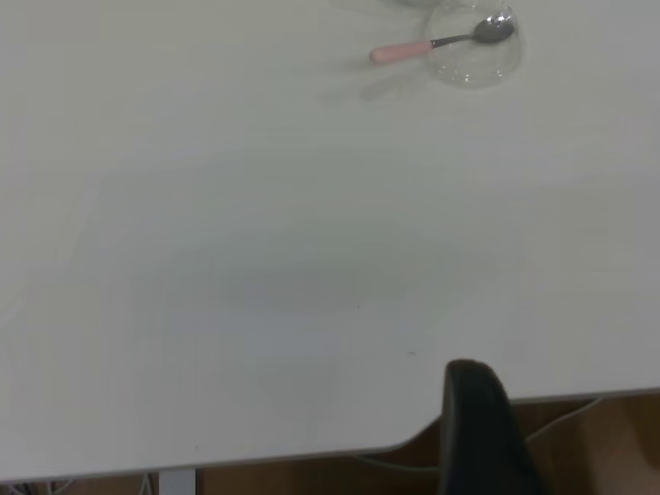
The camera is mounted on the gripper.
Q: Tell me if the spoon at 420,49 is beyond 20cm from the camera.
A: Yes.
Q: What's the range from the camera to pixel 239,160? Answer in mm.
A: 538mm.
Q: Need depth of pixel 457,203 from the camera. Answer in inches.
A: 20.7in.
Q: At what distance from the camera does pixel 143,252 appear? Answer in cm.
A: 50.4cm.
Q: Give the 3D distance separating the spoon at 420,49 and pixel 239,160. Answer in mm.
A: 180mm.
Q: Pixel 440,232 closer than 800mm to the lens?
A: Yes.
